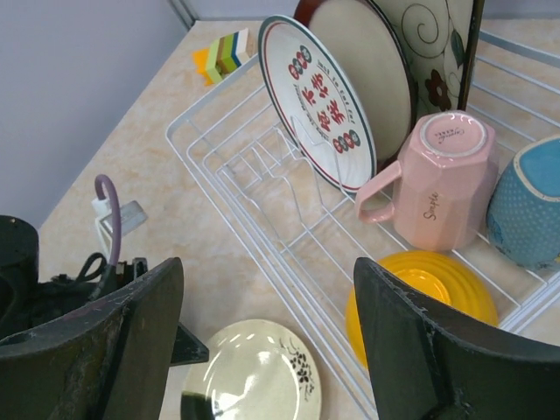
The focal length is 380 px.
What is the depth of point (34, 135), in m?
0.678
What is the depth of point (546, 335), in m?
0.315
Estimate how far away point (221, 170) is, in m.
0.560
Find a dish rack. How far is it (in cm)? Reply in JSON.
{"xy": [298, 229], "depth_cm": 45.9}
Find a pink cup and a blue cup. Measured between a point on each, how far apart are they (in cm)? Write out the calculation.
Pink cup: pixel (442, 172), depth ~ 28.1 cm
Blue cup: pixel (556, 194), depth ~ 24.4 cm
Difference in the image plane ~ 6.2 cm
Depth difference = 28.1 - 24.4 = 3.7 cm
Distance = sqrt(difference in the image plane**2 + depth difference**2) = sqrt(6.2**2 + 3.7**2) = 7.2 cm
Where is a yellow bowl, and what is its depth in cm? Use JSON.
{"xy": [427, 270], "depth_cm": 32.1}
